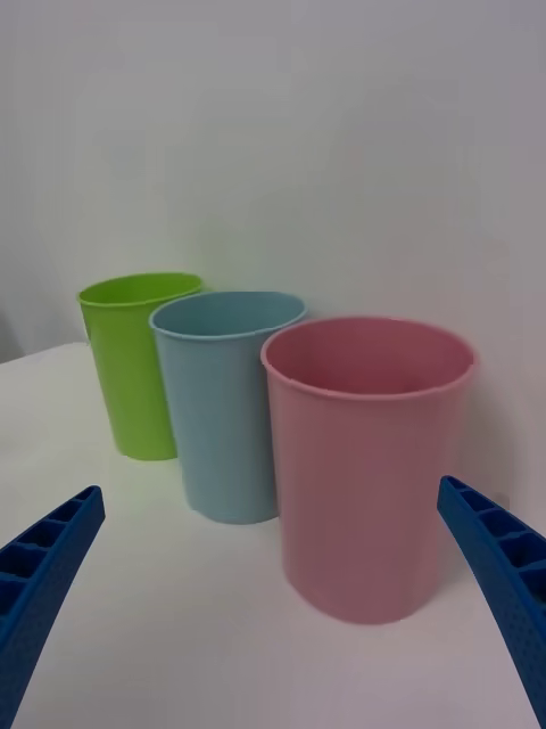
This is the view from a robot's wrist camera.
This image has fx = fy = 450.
I'm trying to figure out if the spot at pixel <307, 278> or the spot at pixel <328, 662> is closer to the camera. Which? Answer in a sentence. -> The nearer one is the spot at pixel <328, 662>.
Where in the image do you see a pink bin, and how far from the camera (in metres)? -> <369, 461>, 0.306 m
Give me the range from the camera to the spot at pixel <294, 504>. I need it in metres. Tell me briefly. -> Close to 0.363 m.
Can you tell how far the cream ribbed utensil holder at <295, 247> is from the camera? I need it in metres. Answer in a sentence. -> This image doesn't seem to have a cream ribbed utensil holder in it.
